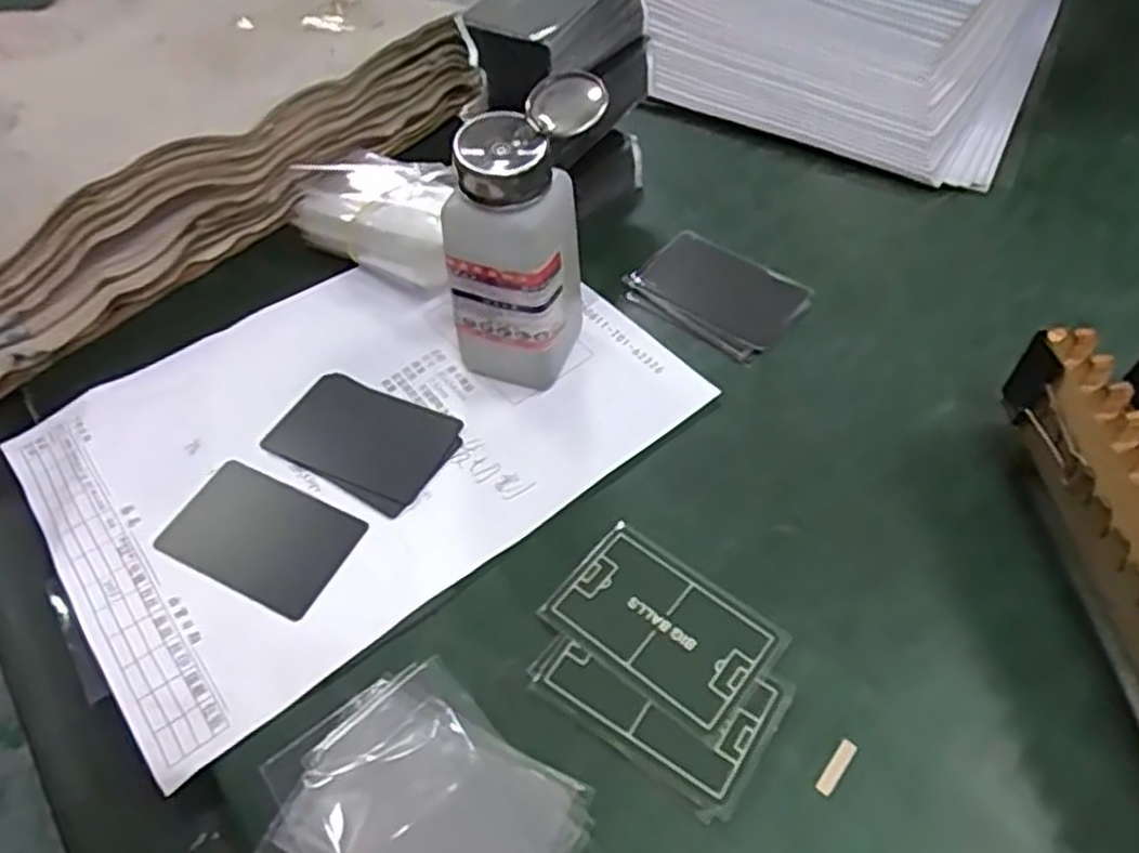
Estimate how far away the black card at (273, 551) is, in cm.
36.9
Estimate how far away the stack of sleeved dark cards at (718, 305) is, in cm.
45.2
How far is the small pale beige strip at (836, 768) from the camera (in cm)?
29.7
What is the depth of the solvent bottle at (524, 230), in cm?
37.8
